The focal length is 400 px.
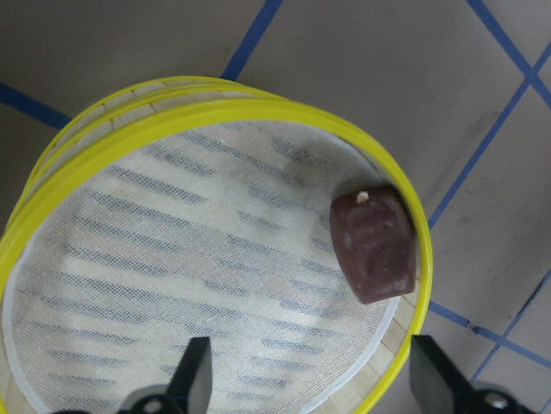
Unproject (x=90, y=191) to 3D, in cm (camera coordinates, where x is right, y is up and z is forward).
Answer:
(-7.9, 0.6, 16.8)

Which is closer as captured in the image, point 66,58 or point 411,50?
point 66,58

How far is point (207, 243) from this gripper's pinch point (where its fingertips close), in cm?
7.7

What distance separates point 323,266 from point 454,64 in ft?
0.706

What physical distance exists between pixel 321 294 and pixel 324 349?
1.66 inches

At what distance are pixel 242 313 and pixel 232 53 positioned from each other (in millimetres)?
165

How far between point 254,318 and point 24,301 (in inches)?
4.60

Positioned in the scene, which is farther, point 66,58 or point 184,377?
point 66,58

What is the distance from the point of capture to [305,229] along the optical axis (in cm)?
22.4

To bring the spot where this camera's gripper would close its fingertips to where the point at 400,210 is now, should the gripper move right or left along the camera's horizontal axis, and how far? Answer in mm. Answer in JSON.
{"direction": "right", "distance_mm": 53}

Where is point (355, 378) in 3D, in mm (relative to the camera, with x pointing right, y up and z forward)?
(50, -111, 257)

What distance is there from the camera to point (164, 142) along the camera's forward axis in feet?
0.560

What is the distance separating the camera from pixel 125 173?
0.171 meters

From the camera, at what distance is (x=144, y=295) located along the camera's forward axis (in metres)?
0.201

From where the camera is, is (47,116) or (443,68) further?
(443,68)

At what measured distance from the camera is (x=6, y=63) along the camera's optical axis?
0.709ft

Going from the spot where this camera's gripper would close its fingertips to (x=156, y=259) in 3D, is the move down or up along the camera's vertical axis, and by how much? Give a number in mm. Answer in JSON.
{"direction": "up", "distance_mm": 32}

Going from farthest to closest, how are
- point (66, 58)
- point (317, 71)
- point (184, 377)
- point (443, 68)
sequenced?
point (443, 68)
point (317, 71)
point (66, 58)
point (184, 377)

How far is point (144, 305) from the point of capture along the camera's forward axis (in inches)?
7.98

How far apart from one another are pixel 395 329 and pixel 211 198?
142 millimetres

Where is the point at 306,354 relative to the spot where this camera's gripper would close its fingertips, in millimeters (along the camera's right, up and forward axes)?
(5, -37, 97)

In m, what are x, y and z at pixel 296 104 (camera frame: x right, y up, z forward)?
(0.007, 0.041, 0.162)

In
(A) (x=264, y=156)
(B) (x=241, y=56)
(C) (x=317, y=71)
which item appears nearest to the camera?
(A) (x=264, y=156)

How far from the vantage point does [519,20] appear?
1.118ft

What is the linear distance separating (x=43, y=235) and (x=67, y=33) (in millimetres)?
124

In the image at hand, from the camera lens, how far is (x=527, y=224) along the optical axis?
44.8cm

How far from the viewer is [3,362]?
0.167m
